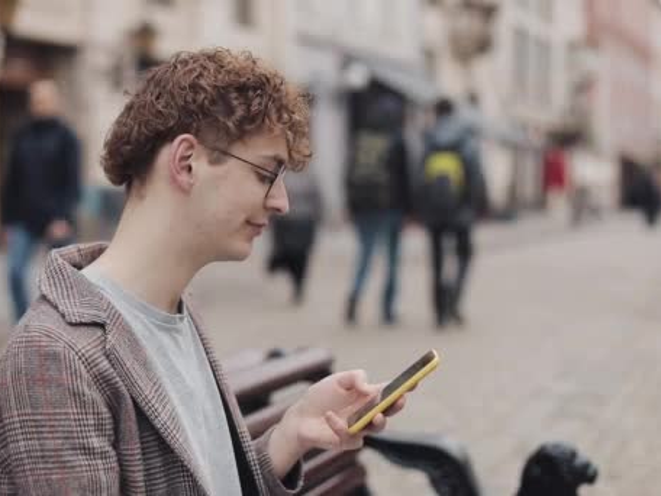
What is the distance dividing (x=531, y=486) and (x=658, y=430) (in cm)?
301

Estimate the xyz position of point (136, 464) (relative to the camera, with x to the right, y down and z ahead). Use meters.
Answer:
(-0.27, 0.30, 1.41)

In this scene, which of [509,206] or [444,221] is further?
[509,206]

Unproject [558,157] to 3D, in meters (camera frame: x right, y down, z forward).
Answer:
(6.53, -2.59, 29.44)

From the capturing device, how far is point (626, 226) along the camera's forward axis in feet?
107

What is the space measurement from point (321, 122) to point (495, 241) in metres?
5.31

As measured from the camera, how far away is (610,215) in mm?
44832

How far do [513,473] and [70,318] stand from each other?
127 inches

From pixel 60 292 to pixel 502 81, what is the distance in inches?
1432

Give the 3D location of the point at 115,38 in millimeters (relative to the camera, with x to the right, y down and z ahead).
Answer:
(-3707, -3607, 17550)

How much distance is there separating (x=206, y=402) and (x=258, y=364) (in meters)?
0.87

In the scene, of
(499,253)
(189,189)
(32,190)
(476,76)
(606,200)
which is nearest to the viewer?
(189,189)

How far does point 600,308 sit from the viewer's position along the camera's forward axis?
10451mm

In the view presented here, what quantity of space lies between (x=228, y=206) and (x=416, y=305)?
8926 mm

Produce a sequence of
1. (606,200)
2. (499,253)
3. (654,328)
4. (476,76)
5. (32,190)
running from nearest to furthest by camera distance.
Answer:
1. (32,190)
2. (654,328)
3. (499,253)
4. (476,76)
5. (606,200)

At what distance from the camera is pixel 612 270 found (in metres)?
15.4

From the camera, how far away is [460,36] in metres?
30.2

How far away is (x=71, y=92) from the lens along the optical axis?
17068 mm

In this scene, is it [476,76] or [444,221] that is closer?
[444,221]

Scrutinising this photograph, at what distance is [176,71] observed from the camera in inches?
62.4

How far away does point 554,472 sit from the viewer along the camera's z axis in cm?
227

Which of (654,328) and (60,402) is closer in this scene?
(60,402)

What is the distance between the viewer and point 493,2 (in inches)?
1187
